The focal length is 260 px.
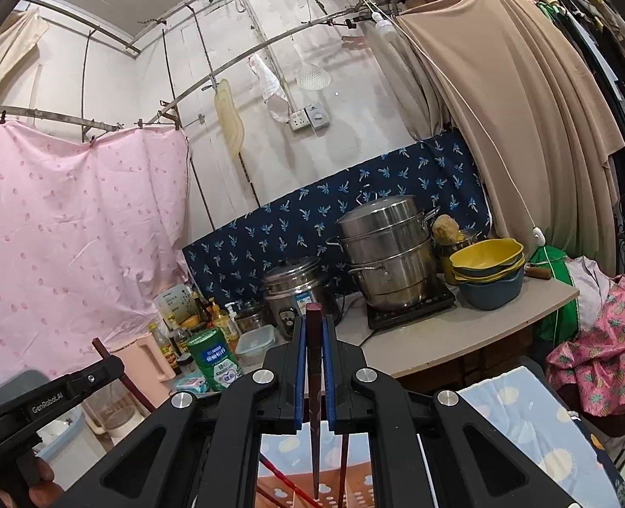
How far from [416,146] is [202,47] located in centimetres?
139.0

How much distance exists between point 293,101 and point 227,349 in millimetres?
1126

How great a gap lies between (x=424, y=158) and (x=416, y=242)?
47.8cm

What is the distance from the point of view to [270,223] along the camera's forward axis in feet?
3.753

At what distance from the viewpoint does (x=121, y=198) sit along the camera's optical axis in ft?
3.002

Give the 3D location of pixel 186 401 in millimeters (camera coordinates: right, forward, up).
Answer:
(-36, 60, -41)

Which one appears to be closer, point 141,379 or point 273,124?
point 141,379

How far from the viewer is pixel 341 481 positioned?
0.213 metres

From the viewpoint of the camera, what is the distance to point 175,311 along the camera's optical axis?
3.551 ft

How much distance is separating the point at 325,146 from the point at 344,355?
120.0 centimetres

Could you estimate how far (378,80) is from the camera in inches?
41.74

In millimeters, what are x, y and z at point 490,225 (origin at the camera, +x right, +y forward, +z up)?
(696, 858, 117)

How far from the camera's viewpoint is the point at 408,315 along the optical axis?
733 mm

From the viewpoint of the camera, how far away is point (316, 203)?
1.091 meters

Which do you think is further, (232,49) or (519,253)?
(232,49)

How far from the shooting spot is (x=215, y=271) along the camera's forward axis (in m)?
1.259

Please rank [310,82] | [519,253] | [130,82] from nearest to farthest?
1. [519,253]
2. [310,82]
3. [130,82]

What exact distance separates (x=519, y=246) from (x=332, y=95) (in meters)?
1.038

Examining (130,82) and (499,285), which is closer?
(499,285)

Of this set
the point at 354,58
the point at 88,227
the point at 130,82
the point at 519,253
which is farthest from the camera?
the point at 130,82

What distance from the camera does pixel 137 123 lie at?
3.159 ft

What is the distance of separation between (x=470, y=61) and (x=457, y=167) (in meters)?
0.483

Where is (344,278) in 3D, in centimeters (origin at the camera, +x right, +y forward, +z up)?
(14.2, 116.8, -10.8)
